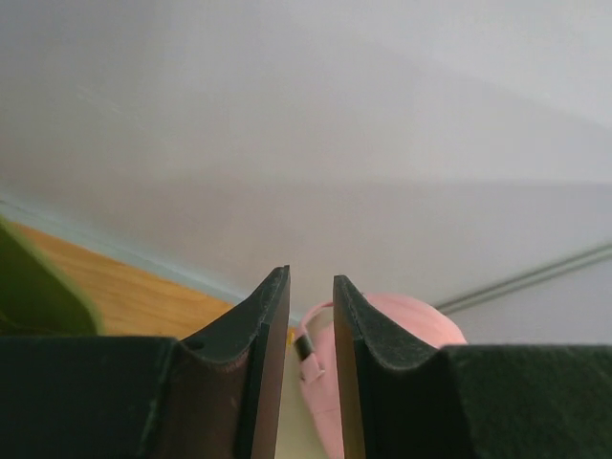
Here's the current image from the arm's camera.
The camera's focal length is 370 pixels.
Of the surface at x=577, y=144 and the surface at x=81, y=311, the more distant from the viewpoint is the surface at x=577, y=144.
Between the surface at x=474, y=226 and the surface at x=316, y=327, the more distant from the lens is the surface at x=474, y=226.
The surface at x=166, y=400 lies at roughly 36 millimeters from the camera.
The segment joining the surface at x=81, y=311 and the surface at x=577, y=144 has a length of 682 millimeters.
